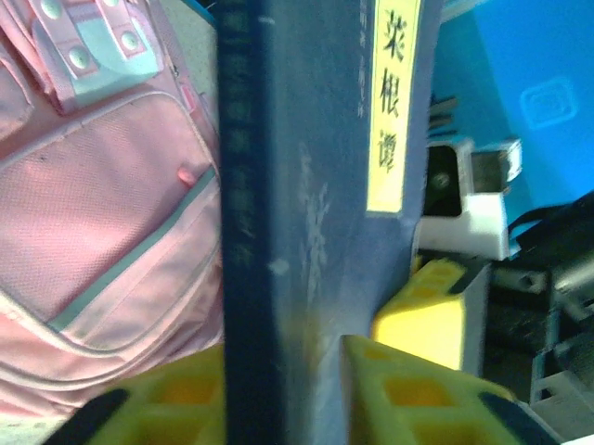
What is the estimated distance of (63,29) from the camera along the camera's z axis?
0.27 metres

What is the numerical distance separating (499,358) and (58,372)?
0.26 metres

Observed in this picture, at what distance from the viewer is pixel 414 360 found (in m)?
0.07

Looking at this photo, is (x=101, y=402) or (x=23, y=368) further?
(x=23, y=368)

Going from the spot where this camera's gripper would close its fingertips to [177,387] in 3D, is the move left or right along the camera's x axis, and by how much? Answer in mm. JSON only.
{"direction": "left", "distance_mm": 25}

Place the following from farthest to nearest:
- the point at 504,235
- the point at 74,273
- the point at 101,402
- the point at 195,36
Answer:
1. the point at 195,36
2. the point at 74,273
3. the point at 504,235
4. the point at 101,402

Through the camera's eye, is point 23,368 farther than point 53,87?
No

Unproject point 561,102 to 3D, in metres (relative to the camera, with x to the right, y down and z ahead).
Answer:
(0.468, -0.211, 0.631)

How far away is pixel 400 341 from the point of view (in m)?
0.14

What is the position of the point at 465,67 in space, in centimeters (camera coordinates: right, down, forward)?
(33.3, -30.7, 70.8)

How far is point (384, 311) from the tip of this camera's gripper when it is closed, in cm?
5.6

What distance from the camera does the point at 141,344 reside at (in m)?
0.27

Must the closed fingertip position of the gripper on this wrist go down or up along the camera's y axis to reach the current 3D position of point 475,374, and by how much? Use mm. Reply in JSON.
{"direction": "down", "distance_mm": 32}

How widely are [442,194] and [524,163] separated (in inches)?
22.53

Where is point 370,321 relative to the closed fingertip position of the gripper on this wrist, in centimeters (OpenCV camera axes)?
(2.6, 0.2, 4.0)

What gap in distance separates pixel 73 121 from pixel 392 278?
241mm

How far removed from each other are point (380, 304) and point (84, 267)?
0.20m

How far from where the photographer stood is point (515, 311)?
0.18m

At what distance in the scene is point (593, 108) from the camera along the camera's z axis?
2.001 feet

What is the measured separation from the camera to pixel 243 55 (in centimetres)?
6.2

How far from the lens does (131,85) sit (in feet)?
1.03

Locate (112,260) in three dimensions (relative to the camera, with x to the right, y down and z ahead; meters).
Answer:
(-0.133, 0.028, 0.259)

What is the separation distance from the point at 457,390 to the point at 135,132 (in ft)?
1.00

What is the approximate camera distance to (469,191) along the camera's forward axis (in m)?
0.19

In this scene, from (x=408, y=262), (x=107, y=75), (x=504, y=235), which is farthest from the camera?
(x=107, y=75)

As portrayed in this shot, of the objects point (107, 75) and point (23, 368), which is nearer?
point (23, 368)

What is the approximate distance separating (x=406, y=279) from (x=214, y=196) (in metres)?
0.24
